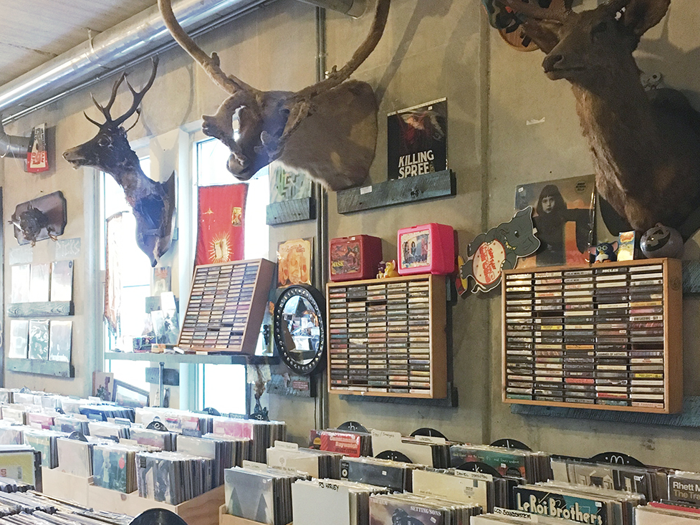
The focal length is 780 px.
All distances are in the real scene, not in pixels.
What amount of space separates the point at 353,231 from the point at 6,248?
200 inches

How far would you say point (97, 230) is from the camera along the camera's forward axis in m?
6.66

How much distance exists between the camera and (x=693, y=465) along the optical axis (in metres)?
2.95

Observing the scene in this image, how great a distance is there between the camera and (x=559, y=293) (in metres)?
3.19

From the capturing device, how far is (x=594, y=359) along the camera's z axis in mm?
3057

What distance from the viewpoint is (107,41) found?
5.59 metres

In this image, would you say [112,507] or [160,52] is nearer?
[112,507]

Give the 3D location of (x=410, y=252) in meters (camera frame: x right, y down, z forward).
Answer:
(0.29, -0.05, 3.77)

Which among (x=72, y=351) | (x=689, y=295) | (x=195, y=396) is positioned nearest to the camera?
(x=689, y=295)

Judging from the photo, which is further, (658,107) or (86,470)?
(86,470)

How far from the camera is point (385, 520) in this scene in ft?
8.77

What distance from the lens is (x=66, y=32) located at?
5.98 metres

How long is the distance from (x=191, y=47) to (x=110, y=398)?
129 inches

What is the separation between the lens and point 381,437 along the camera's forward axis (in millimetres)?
3543

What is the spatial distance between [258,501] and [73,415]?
2.56 metres

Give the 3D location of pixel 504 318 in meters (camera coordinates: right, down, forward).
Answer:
(0.66, 0.24, 3.36)

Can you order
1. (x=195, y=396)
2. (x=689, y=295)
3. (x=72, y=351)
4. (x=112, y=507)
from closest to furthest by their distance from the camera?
(x=689, y=295), (x=112, y=507), (x=195, y=396), (x=72, y=351)

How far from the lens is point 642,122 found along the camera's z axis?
286 cm

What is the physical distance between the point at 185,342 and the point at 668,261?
3015 millimetres

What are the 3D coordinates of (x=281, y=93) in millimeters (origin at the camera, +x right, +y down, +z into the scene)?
(-339, -834, 3843)

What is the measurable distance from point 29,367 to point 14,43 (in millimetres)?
2972

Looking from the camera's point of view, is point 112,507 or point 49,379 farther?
point 49,379

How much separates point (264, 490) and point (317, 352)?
48.2 inches
